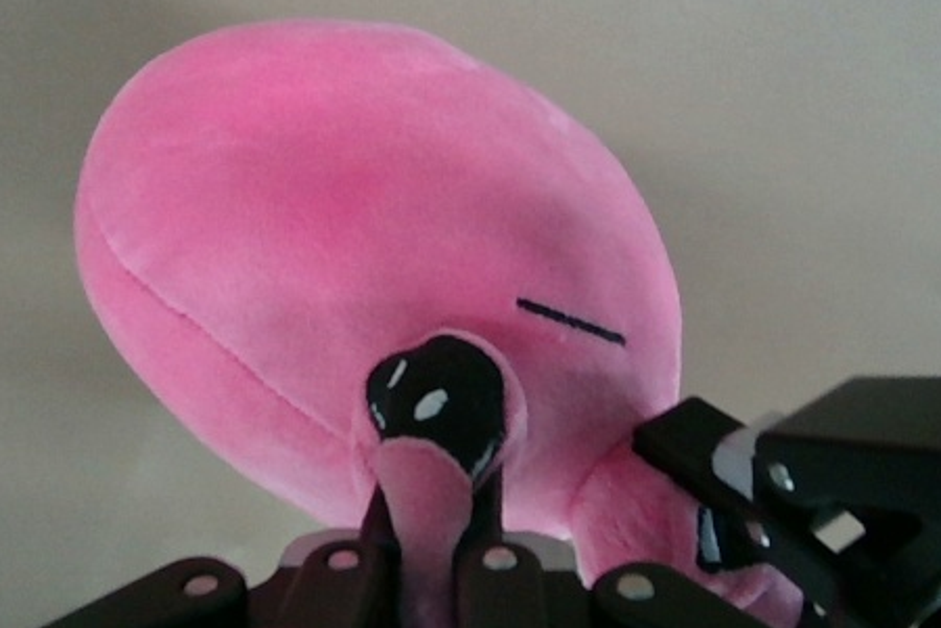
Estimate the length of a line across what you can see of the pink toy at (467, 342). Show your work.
Physical size ≈ 11.6 cm
Edge pixels: (207, 443), (667, 265)
Size in the image = sqrt((667 - 207)^2 + (443 - 265)^2) = 493 px
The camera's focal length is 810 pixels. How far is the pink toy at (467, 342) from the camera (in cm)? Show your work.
Distance = focal length * physical size / size in the image = 810 * 11.6 / 493 = 19.1 cm
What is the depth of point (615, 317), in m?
0.185
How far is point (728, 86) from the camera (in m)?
0.555
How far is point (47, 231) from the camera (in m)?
0.474
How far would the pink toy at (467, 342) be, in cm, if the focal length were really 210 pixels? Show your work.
Distance = focal length * physical size / size in the image = 210 * 11.6 / 493 = 4.9 cm
